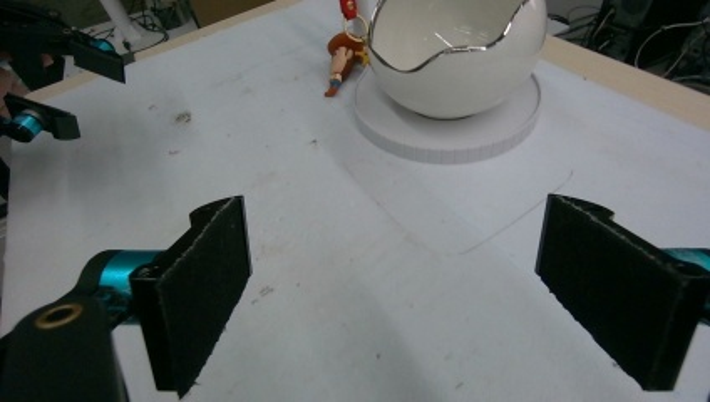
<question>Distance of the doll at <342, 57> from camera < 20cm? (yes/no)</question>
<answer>no</answer>
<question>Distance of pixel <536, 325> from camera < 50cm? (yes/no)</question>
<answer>yes</answer>
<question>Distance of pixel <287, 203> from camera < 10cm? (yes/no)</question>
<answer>no</answer>
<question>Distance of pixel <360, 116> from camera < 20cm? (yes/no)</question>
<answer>no</answer>
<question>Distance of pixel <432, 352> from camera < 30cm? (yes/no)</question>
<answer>yes</answer>
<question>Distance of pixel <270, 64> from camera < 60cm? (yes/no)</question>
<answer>yes</answer>
